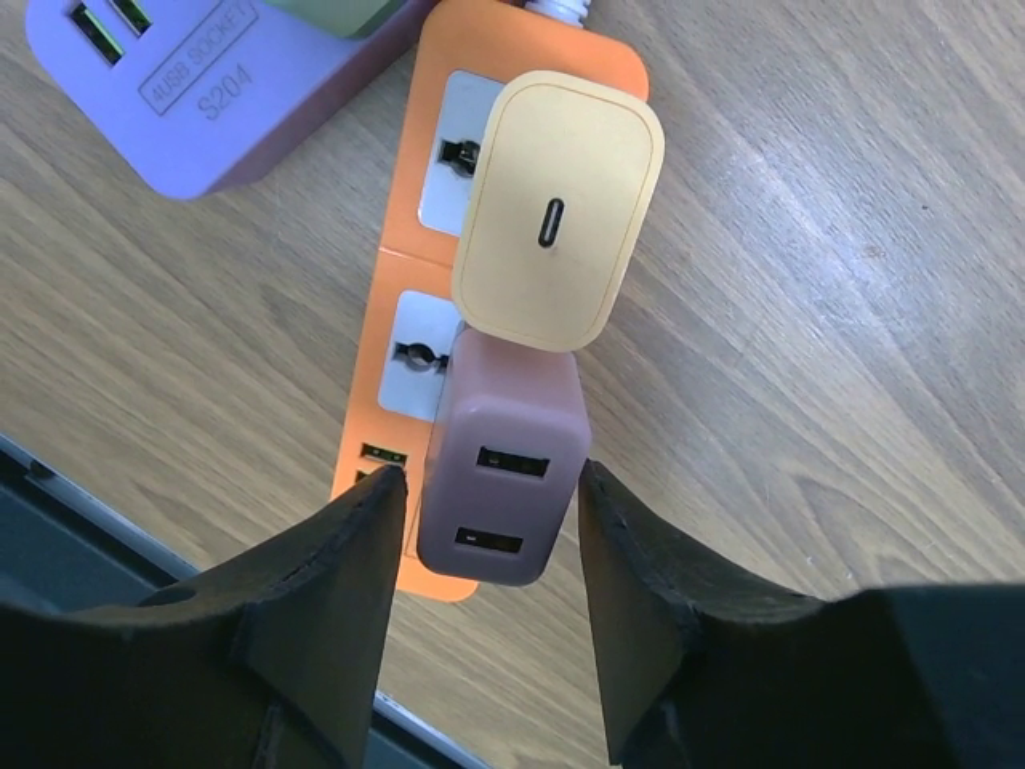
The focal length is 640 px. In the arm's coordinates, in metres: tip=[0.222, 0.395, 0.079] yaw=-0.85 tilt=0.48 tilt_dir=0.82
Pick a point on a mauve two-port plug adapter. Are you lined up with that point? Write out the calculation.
Mauve two-port plug adapter: at (500, 483)
Where the gripper would land: (493, 471)
Gap right in the picture ≈ 0.005 m
Gap up in the picture ≈ 0.013 m
Picture right, in the arm's axes = (cos(yaw), sin(yaw)) = (cos(-0.85), sin(-0.85)) = (0.660, -0.751)
Picture up, in the arm's axes = (-sin(yaw), cos(yaw)) = (0.751, 0.660)
Move = gap right × picture right + gap up × picture up = 0.005 × (0.660, -0.751) + 0.013 × (0.751, 0.660) = (0.013, 0.005) m
Target = tip + move = (0.222, 0.395) + (0.013, 0.005) = (0.235, 0.400) m
Distance to move = √(0.013² + 0.005²) = 0.014 m
Lined up (within 0.02 m)? 0.014 < 0.02, so yes
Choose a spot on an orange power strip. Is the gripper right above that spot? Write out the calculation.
Orange power strip: at (513, 39)
Where the gripper would land: (493, 471)
Gap right in the picture ≈ 0.005 m
Gap up in the picture ≈ 0.091 m
Picture right, in the arm's axes = (cos(yaw), sin(yaw)) = (cos(-0.85), sin(-0.85)) = (0.660, -0.751)
Picture up, in the arm's axes = (-sin(yaw), cos(yaw)) = (0.751, 0.660)
Move = gap right × picture right + gap up × picture up = 0.005 × (0.660, -0.751) + 0.091 × (0.751, 0.660) = (0.072, 0.056) m
Target = tip + move = (0.222, 0.395) + (0.072, 0.056) = (0.294, 0.451) m
Distance to move = √(0.072² + 0.056²) = 0.091 m
Lined up (within 0.02 m)? 0.091 ≥ 0.02, so no
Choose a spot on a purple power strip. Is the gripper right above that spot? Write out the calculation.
Purple power strip: at (210, 72)
Where the gripper would land: (493, 471)
Gap right in the picture ≈ -0.061 m
Gap up in the picture ≈ 0.087 m
Picture right, in the arm's axes = (cos(yaw), sin(yaw)) = (cos(-0.85), sin(-0.85)) = (0.660, -0.751)
Picture up, in the arm's axes = (-sin(yaw), cos(yaw)) = (0.751, 0.660)
Move = gap right × picture right + gap up × picture up = -0.061 × (0.660, -0.751) + 0.087 × (0.751, 0.660) = (0.025, 0.103) m
Target = tip + move = (0.222, 0.395) + (0.025, 0.103) = (0.247, 0.498) m
Distance to move = √(0.025² + 0.103²) = 0.106 m
Lined up (within 0.02 m)? 0.106 ≥ 0.02, so no
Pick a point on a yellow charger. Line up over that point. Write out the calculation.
Yellow charger: at (559, 217)
Where the gripper would land: (493, 471)
Gap right in the picture ≈ 0.014 m
Gap up in the picture ≈ 0.062 m
Picture right, in the arm's axes = (cos(yaw), sin(yaw)) = (cos(-0.85), sin(-0.85)) = (0.660, -0.751)
Picture up, in the arm's axes = (-sin(yaw), cos(yaw)) = (0.751, 0.660)
Move = gap right × picture right + gap up × picture up = 0.014 × (0.660, -0.751) + 0.062 × (0.751, 0.660) = (0.056, 0.030) m
Target = tip + move = (0.222, 0.395) + (0.056, 0.030) = (0.278, 0.425) m
Distance to move = √(0.056² + 0.030²) = 0.064 m
Lined up to begin with (within 0.02 m)? 0.064 ≥ 0.02, so no
